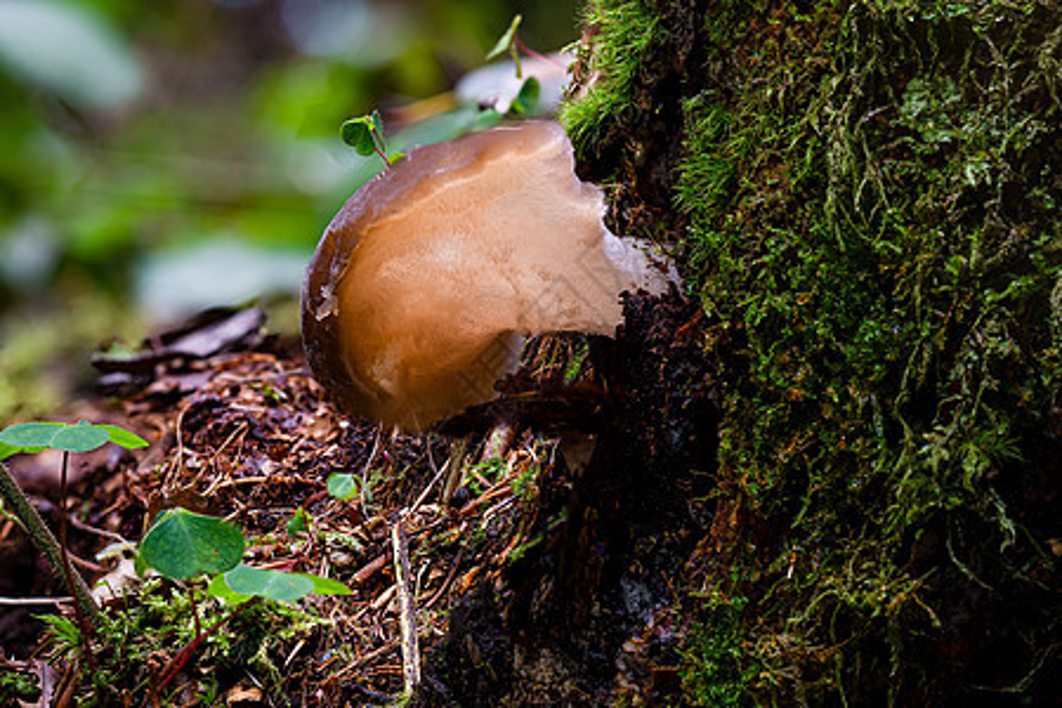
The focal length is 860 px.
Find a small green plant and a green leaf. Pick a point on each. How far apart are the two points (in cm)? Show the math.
Small green plant: at (225, 567), depth ≈ 15.1 cm
Green leaf: at (192, 546), depth ≈ 15.0 cm
Offset across the image ≈ 0.7 cm
Depth offset = 15.1 - 15.0 = 0.1 cm
Straight-line distance = √(offset across the image² + depth offset²) = √(0.7² + 0.1²) = 0.7 cm
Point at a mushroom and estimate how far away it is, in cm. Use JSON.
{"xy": [459, 272], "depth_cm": 14.6}
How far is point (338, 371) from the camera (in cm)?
14.1
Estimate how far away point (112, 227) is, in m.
0.111
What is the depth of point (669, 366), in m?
0.138
